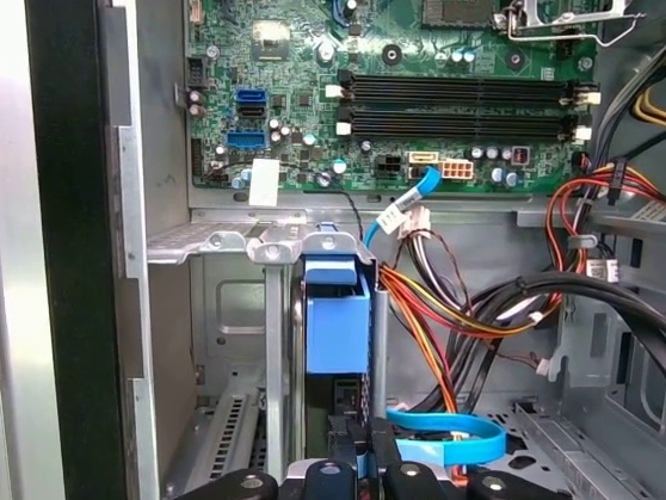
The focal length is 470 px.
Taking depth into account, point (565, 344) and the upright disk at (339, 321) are 17 cm apart.
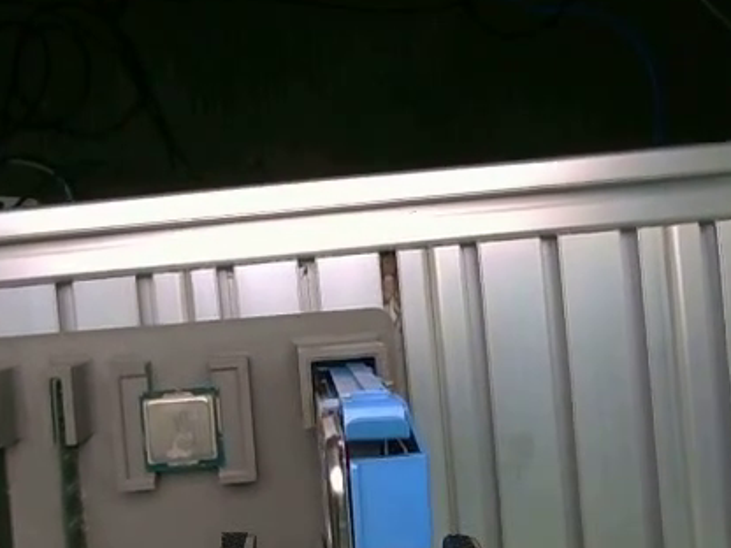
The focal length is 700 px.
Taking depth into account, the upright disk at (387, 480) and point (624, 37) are 122 cm apart.
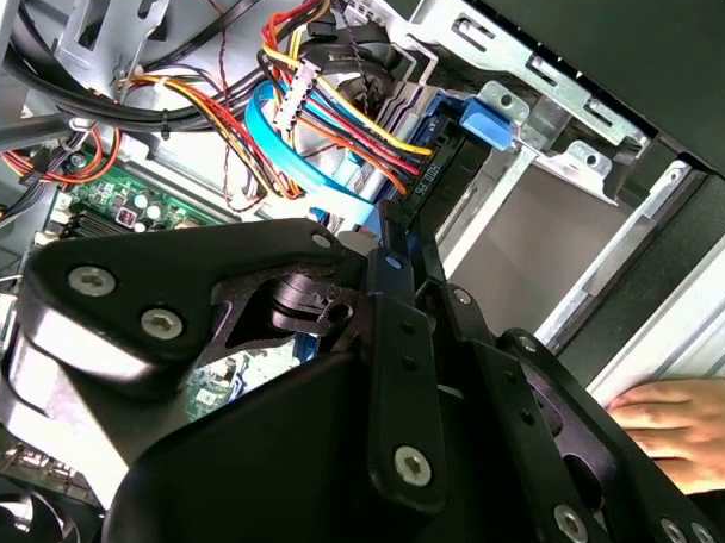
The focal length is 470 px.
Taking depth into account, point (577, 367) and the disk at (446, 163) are 9 cm apart.
